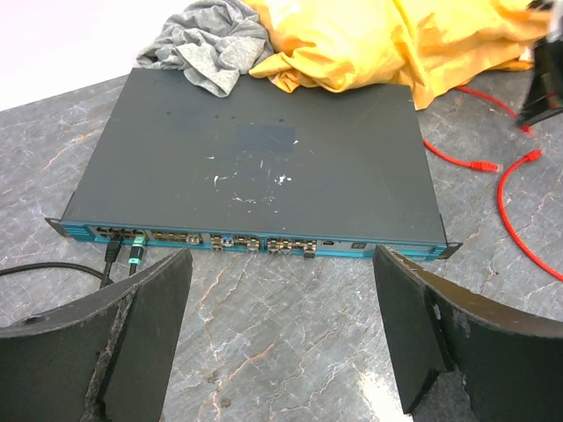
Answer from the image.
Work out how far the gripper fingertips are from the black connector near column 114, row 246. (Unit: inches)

12.5

